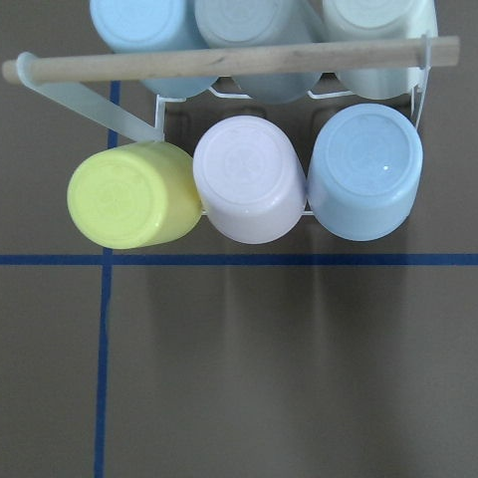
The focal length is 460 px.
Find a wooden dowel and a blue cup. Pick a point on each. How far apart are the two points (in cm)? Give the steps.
Wooden dowel: pixel (382, 54), depth ~ 22.5 cm
Blue cup: pixel (365, 168), depth ~ 23.9 cm
Offset across the image ~ 5.5 cm
Depth offset = 23.9 - 22.5 = 1.4 cm
Distance = sqrt(offset across the image**2 + depth offset**2) = sqrt(5.5**2 + 1.4**2) = 5.7 cm
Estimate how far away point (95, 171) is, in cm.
25.8
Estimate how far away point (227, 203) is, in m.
0.250
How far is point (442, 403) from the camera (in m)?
0.376
